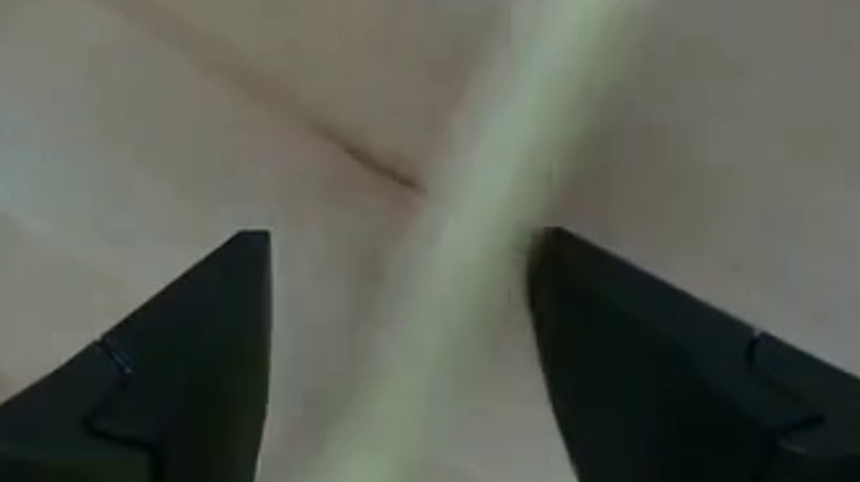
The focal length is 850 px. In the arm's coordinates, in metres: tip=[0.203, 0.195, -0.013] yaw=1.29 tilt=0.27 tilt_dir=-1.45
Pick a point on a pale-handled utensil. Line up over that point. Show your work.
Pale-handled utensil: at (488, 186)
Going straight down, the gripper lands at: (422, 271)
Error right in the picture: about 0.008 m
Error up in the picture: about 0.017 m
Picture right, in the arm's axes = (cos(yaw), sin(yaw)) = (cos(1.29), sin(1.29)) = (0.277, 0.961)
Picture up, in the arm's axes = (-sin(yaw), cos(yaw)) = (-0.961, 0.277)
Move = error right * picture right + error up * picture up = 0.008 * (0.277, 0.961) + 0.017 * (-0.961, 0.277) = (-0.014, 0.012) m
Target = tip + move = (0.203, 0.195) + (-0.014, 0.012) = (0.189, 0.207) m
Distance to move = sqrt((-0.014)^2 + 0.012^2) = 0.018 m
Lined up before the move (within 0.02 m)? 0.018 < 0.02, so yes
